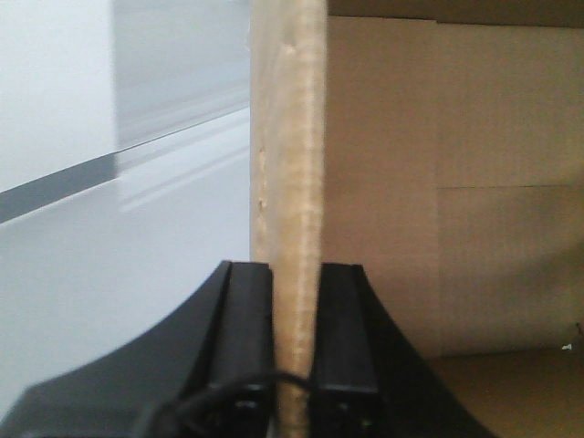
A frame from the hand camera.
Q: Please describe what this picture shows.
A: The picture shows a close, blurred view of a light wooden edge running vertically above dark gripper fingers, with tan panels to the right and a pale grey surface to the left.
Q: Which is nearer to the camera, would you say: pixel (x=298, y=394) or pixel (x=456, y=349)? Answer in a sentence.
A: Pixel (x=298, y=394) is closest.
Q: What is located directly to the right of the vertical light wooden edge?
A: Flat tan panels are directly to the right of the wooden edge.
Q: Is it the case that pixel (x=425, y=208) lies farther from the camera than the point @ (x=288, y=182)? Return a boolean.
A: True
Q: Is pixel (x=470, y=192) more in the foreground than pixel (x=200, y=318)? Return a boolean.
A: False
Q: Range to pixel (x=474, y=122)? [mm] Tell me briefly.
A: Depth: 340 mm.
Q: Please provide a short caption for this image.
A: A wooden edge is seen up close between dark gripper fingers.
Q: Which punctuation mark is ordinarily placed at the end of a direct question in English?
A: A question mark
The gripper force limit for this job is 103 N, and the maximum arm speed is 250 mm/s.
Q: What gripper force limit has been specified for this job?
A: The specified gripper force limit is 103 N.
